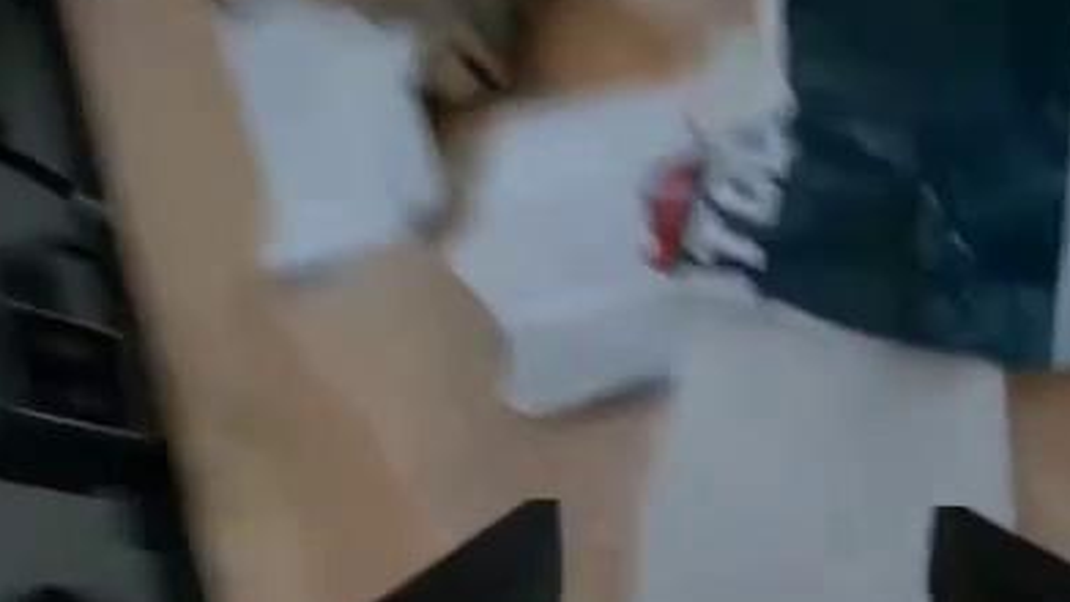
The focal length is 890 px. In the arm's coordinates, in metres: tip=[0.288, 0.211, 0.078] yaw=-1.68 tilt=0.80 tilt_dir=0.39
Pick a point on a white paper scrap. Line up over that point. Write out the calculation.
White paper scrap: at (814, 510)
Spot straight below the gripper: (858, 589)
Gap right in the picture ≈ -0.008 m
Gap up in the picture ≈ 0.015 m
Picture right, in the arm's axes = (cos(yaw), sin(yaw)) = (cos(-1.68), sin(-1.68)) = (-0.109, -0.994)
Picture up, in the arm's axes = (-sin(yaw), cos(yaw)) = (0.994, -0.109)
Move = gap right × picture right + gap up × picture up = -0.008 × (-0.109, -0.994) + 0.015 × (0.994, -0.109) = (0.016, 0.006) m
New position = tip + move = (0.288, 0.211) + (0.016, 0.006) = (0.304, 0.217) m
Distance to move = √(0.016² + 0.006²) = 0.017 m
Already lined up (within 0.02 m)? 0.017 < 0.02, so yes
